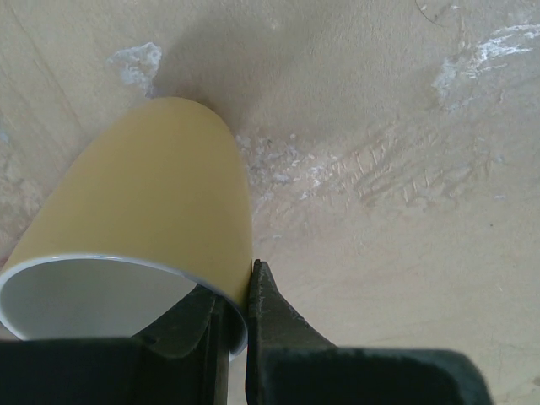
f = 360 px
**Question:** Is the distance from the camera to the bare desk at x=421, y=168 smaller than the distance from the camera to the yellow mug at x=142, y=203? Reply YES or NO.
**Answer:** NO

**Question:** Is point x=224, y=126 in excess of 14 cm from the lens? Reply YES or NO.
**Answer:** YES

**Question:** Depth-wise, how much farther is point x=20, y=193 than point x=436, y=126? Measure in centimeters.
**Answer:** 7.2 cm

